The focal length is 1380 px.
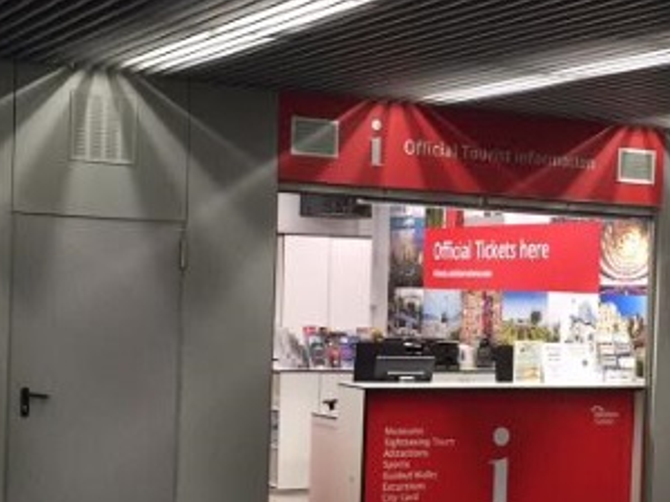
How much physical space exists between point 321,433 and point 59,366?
86.7 inches

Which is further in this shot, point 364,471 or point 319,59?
point 364,471

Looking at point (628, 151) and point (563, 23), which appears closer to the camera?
point (563, 23)

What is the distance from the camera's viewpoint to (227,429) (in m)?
8.35

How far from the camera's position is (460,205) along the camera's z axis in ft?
30.3

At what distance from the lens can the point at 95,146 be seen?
797 cm

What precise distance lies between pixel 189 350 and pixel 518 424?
2.50m

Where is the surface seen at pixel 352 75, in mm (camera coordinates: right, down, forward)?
(103, -1015, 7981)

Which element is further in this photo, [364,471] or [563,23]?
[364,471]

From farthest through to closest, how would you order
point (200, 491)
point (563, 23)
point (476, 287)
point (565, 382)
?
point (476, 287) > point (565, 382) > point (200, 491) > point (563, 23)

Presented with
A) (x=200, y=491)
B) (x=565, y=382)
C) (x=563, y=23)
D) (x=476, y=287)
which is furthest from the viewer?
(x=476, y=287)

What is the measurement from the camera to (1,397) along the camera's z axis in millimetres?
7683

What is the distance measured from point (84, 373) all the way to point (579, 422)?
3.63 m

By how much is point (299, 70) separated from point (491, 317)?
5.45m

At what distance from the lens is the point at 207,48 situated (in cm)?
724

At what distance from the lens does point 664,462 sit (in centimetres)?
987

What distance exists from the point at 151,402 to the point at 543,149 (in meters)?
3.28

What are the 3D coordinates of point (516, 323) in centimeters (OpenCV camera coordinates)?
(160, 64, 1217)

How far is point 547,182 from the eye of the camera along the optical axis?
31.2ft

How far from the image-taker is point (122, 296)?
26.4 ft

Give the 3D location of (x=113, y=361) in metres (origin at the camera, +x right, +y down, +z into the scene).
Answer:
(-1.29, 0.65, 8.02)

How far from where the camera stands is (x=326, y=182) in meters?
8.71

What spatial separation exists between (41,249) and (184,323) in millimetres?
974
